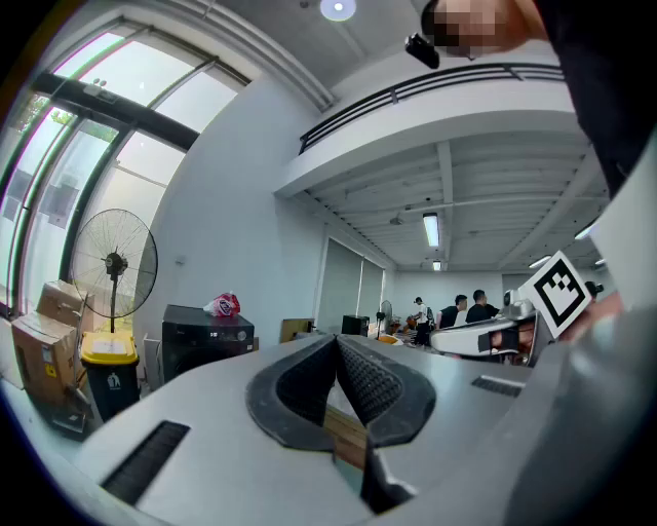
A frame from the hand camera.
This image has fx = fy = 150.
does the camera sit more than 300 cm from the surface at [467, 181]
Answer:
no
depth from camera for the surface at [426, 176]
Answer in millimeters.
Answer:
Around 1563 mm.
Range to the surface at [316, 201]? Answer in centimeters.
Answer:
I'd say 250.2 cm.
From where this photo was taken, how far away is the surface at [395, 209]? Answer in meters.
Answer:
The surface at [395, 209] sits about 2.379 m away.
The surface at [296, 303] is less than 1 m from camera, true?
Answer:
no
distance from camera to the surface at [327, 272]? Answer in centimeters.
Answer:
Depth: 304.4 cm.
